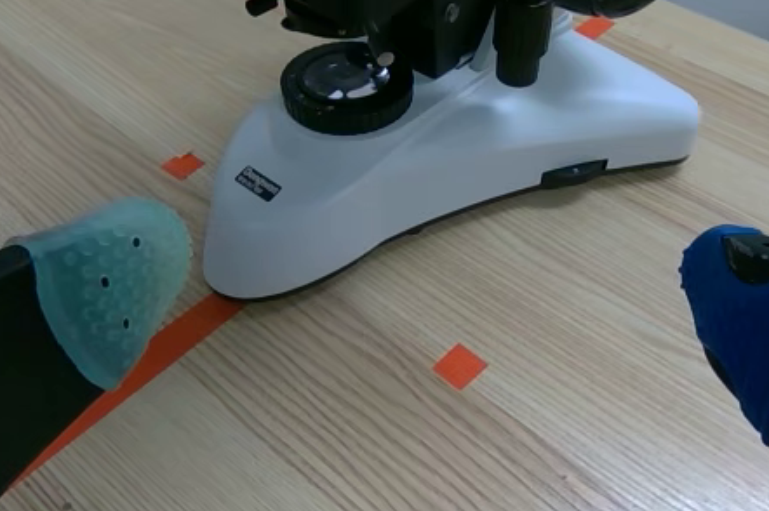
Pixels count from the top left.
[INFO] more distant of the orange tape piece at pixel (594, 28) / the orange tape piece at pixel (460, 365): the orange tape piece at pixel (594, 28)
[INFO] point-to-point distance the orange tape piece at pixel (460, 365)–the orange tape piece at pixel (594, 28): 33.5 cm
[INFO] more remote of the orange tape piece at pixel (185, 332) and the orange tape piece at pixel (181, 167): the orange tape piece at pixel (181, 167)
